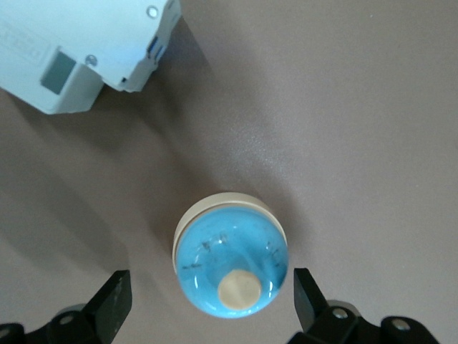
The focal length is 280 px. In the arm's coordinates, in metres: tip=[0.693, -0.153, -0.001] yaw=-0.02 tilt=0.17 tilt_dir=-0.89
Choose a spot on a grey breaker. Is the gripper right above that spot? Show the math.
Grey breaker: pixel (79, 50)
Going straight down, the gripper lands at: (212, 274)
Gap right in the image ≈ -0.046 m
Gap up in the image ≈ 0.117 m
Image right, in the arm's axes = (cos(yaw), sin(yaw)) = (cos(-0.02), sin(-0.02)) = (1.000, -0.020)
Image up, in the arm's axes = (-sin(yaw), cos(yaw)) = (0.020, 1.000)
Move = gap right * image right + gap up * image up = -0.046 * (1.000, -0.020) + 0.117 * (0.020, 1.000) = (-0.044, 0.118) m
Target = tip + move = (0.693, -0.153) + (-0.044, 0.118) = (0.649, -0.035) m
Length of the move = sqrt((-0.044)^2 + 0.118^2) = 0.126 m
Lined up (within 0.02 m)? 0.126 >= 0.02, so no
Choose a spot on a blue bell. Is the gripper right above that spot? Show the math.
Blue bell: pixel (230, 264)
Going straight down, the gripper lands at: (212, 274)
Gap right in the image ≈ 0.006 m
Gap up in the image ≈ 0.028 m
Image right, in the arm's axes = (cos(yaw), sin(yaw)) = (cos(-0.02), sin(-0.02)) = (1.000, -0.020)
Image up, in the arm's axes = (-sin(yaw), cos(yaw)) = (0.020, 1.000)
Move = gap right * image right + gap up * image up = 0.006 * (1.000, -0.020) + 0.028 * (0.020, 1.000) = (0.007, 0.028) m
Target = tip + move = (0.693, -0.153) + (0.007, 0.028) = (0.700, -0.125) m
Length of the move = sqrt(0.007^2 + 0.028^2) = 0.029 m
Lined up (within 0.02 m)? 0.029 >= 0.02, so no
